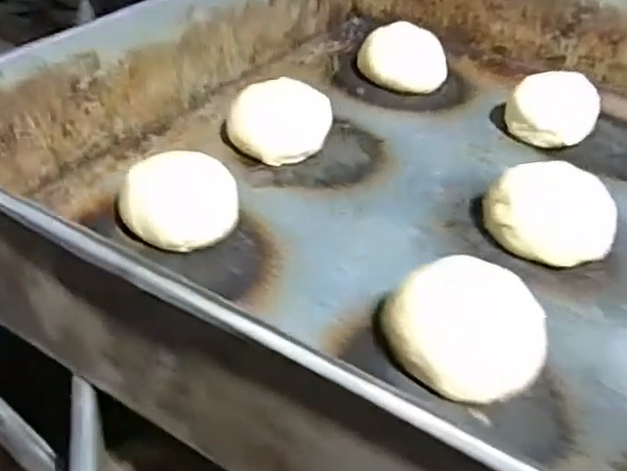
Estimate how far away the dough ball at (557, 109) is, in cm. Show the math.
Edge pixels: (503, 111), (600, 111)
Physical size ≈ 5.5 cm
Size in pixels = 600 - 503 = 97 px
Focal length ≈ 680 px
Depth = focal length * physical size / size in pixels = 680 * 5.5 / 97 = 38.6 cm
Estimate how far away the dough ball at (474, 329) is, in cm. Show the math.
Edge pixels: (381, 329), (547, 329)
Physical size ≈ 6.0 cm
Size in pixels = 547 - 381 = 166 px
Depth = focal length * physical size / size in pixels = 680 * 6.0 / 166 = 24.6 cm
